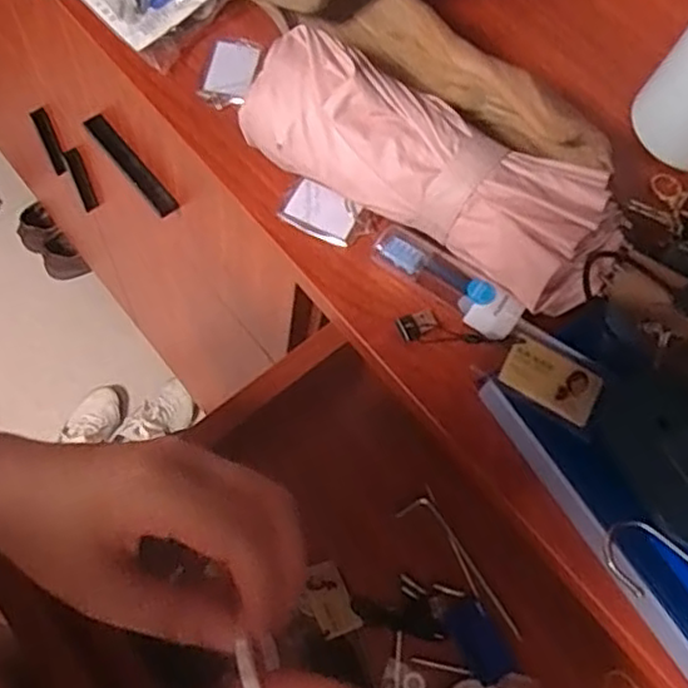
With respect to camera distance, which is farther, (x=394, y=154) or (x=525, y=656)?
(x=525, y=656)

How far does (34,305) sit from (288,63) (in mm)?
1190

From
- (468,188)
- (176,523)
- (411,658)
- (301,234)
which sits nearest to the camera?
(176,523)

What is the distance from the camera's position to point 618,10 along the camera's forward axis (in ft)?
1.658

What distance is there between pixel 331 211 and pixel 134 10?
19.3cm

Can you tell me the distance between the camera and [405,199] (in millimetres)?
399

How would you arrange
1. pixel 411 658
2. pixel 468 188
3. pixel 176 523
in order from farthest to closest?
pixel 411 658
pixel 468 188
pixel 176 523

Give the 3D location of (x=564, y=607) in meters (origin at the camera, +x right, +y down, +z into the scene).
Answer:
(0.154, 0.185, 0.530)

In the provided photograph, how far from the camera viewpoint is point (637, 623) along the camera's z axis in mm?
387

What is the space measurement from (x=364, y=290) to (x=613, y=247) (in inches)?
5.45

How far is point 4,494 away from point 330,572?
29.4 cm

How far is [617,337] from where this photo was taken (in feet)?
1.319

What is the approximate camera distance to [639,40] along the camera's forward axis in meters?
0.504

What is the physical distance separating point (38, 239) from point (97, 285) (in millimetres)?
142

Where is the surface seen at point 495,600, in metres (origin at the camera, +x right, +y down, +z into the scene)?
(0.108, 0.184, 0.535)

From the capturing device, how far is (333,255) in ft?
1.438

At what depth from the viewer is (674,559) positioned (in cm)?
38.8

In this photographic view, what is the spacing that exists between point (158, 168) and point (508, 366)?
31.7 centimetres

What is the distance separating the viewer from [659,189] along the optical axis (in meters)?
0.480

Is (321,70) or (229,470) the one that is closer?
(229,470)

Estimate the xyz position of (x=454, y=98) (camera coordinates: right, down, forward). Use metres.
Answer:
(0.067, -0.152, 0.443)

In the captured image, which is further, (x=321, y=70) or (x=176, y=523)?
(x=321, y=70)

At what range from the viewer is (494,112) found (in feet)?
1.450
